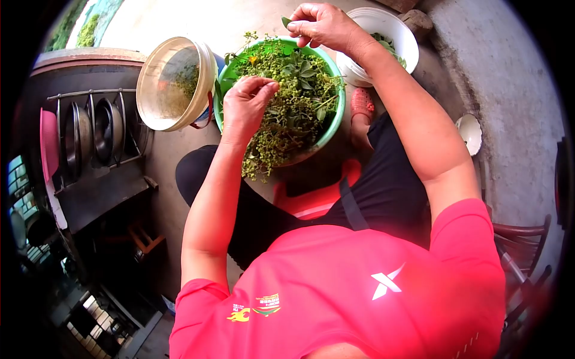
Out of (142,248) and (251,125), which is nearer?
(251,125)

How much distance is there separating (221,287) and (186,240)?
104 mm

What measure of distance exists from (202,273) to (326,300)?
0.624ft

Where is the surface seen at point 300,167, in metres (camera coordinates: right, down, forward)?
(0.051, -0.068, 0.815)

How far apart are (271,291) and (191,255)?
14.9cm

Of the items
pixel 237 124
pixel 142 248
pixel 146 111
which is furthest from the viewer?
pixel 142 248

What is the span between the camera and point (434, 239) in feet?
0.542

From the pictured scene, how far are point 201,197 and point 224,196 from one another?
0.137ft

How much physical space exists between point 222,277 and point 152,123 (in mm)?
521

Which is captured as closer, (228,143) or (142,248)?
(228,143)

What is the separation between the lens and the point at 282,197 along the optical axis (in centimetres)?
66.6

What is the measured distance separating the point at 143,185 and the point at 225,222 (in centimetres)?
99.7

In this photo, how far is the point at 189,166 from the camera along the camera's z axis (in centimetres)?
36.4

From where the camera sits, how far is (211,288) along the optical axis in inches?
8.43

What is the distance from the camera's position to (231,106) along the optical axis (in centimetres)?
25.6

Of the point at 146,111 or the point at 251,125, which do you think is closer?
the point at 251,125

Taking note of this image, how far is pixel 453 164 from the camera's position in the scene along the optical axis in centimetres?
16.9

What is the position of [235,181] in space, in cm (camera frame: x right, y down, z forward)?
(-9.1, -0.2, 29.9)

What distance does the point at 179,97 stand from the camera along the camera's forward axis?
0.603 meters

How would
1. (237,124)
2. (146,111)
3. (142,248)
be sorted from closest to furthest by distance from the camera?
(237,124) → (146,111) → (142,248)

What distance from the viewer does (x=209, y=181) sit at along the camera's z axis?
276 millimetres

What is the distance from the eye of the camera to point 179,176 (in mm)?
360

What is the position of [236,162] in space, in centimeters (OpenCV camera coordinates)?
(-8.4, -3.2, 28.2)
